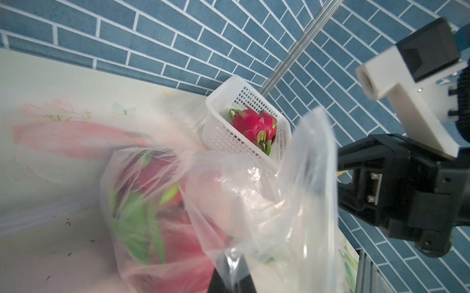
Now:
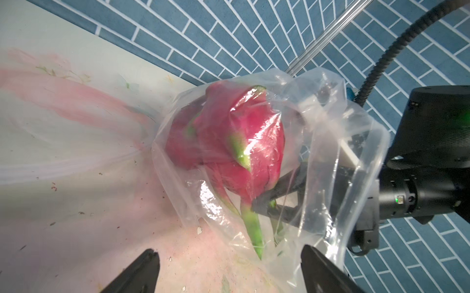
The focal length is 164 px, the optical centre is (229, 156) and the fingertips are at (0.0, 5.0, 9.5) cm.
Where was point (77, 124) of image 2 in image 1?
[82, 161]
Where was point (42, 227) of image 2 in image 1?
[62, 258]
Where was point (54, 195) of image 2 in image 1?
[69, 229]
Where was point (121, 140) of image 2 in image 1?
[122, 167]
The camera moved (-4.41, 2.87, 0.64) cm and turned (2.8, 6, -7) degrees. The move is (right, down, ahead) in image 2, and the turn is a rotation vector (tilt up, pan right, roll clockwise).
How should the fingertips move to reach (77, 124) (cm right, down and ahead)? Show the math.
Match in image 1: (82, 161)
Lens distortion: small
Without the rotation = (82, 161) rotated by (-2.8, -6, 7) degrees = (48, 149)
Disparity in x = 48 − 77 = -29 px
Pixels from centre = 48 − 229 = -181 px
Depth = (focal length × move right − pixels from centre × move ahead) ÷ disparity = (164 × (-4.41) − (-181) × 0.64) ÷ (-29) = (-723.24 − (-115.84)) ÷ (-29) = -607.4 ÷ (-29) = 20.9 cm
Right of the camera ≈ -19.4 cm
Down from the camera ≈ -3.9 cm
Offset = (right, down, depth) − fingertips = (-19.4, -3.9, 20.9) − (0.0, 5.0, 9.5) = (-19.4, -8.9, 11.4) cm
Between the fingers? no
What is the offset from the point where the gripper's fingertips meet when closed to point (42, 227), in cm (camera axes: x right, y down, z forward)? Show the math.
Match in image 1: (62, 258)
Lens distortion: small
Without the rotation = (62, 258) rotated by (-2.8, -6, 7) degrees = (2, 258)
Disparity in x = 2 − 42 = -40 px
Pixels from centre = 2 − 229 = -227 px
Depth = (focal length × move right − pixels from centre × move ahead) ÷ disparity = (164 × (-4.41) − (-227) × 0.64) ÷ (-40) = (-723.24 − (-145.28)) ÷ (-40) = -577.96 ÷ (-40) = 14.4 cm
Right of the camera ≈ -16.5 cm
Down from the camera ≈ 5.8 cm
Offset = (right, down, depth) − fingertips = (-16.5, 5.8, 14.4) − (0.0, 5.0, 9.5) = (-16.5, 0.8, 4.9) cm
Between the fingers? no
